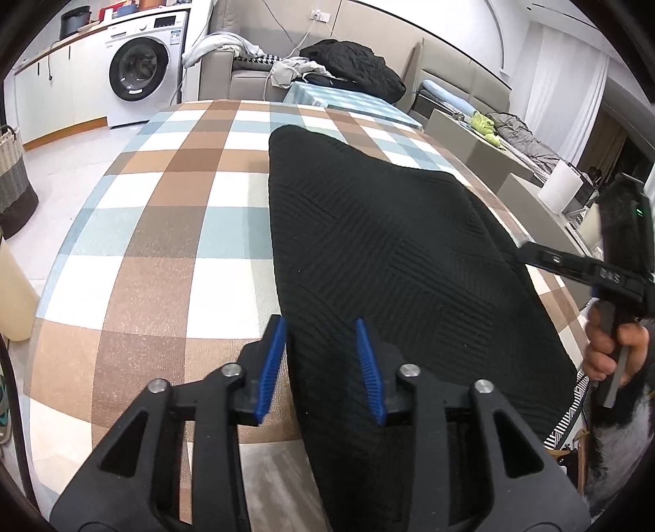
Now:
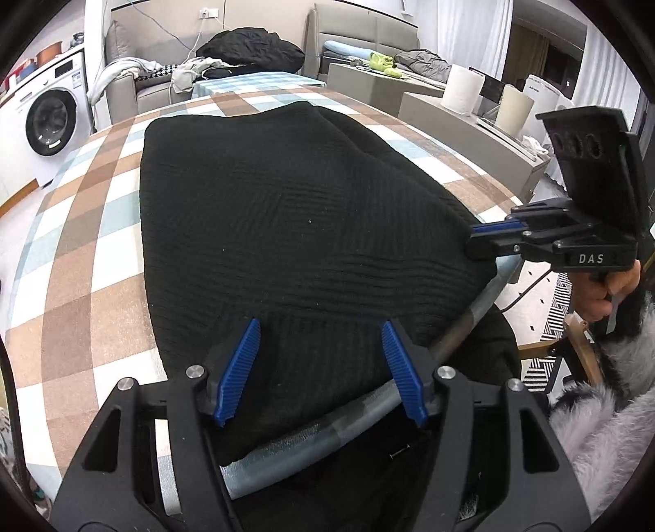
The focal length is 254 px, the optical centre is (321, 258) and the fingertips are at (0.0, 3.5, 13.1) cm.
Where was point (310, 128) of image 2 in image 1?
[454, 206]
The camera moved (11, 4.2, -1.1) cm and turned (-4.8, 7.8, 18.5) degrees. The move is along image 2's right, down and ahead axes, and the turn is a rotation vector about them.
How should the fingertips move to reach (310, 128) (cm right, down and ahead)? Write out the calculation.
Match in image 1: (454, 206)
Lens distortion: too large to triangulate
Depth by eye ≈ 28.3 cm
Right of the camera ≈ -1.3 cm
Down from the camera ≈ -16.1 cm
From the fingertips = (right, down, depth) - fingertips = (-1.3, -16.1, 28.3) - (0.0, 3.5, 13.1) = (-1.3, -19.6, 15.2) cm
Between the fingers? no
